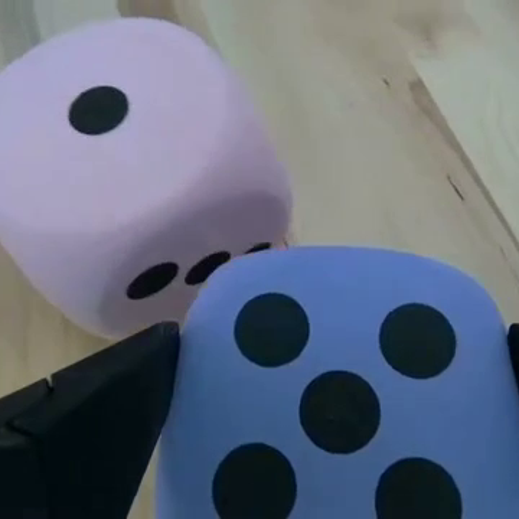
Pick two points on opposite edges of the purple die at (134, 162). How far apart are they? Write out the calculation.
Physical size ≈ 7.8 cm
Endpoints: (11, 255), (240, 83)
Size in the image = √((240 − 11)² + (255 − 83)²) = 286 px
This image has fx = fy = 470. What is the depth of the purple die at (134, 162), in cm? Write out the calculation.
Distance = focal length × physical size / size in the image = 470 × 7.8 / 286 = 12.8 cm
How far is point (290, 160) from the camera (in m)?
0.216
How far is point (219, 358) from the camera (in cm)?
9.8
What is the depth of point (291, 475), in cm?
9.1
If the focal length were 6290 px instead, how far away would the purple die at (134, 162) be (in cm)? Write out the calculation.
Distance = focal length × physical size / size in the image = 6290 × 7.8 / 286 = 171.5 cm
